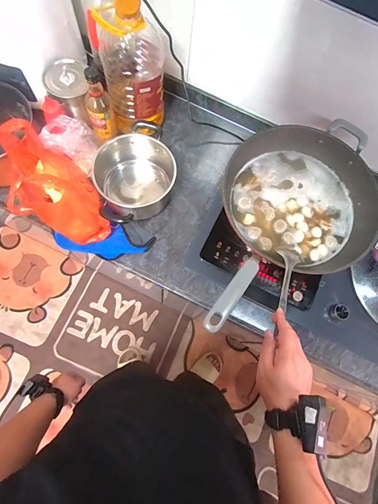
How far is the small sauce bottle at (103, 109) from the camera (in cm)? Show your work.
Edges: (87, 67), (107, 140)
Real span ≈ 19.5 cm
Apparent span = √((107 − 87)² + (140 − 67)²) = 76 px
Focal length ≈ 300 px
Distance from the camera = focal length × real span ÷ apparent span = 300 × 19.5 ÷ 76 = 77.0 cm
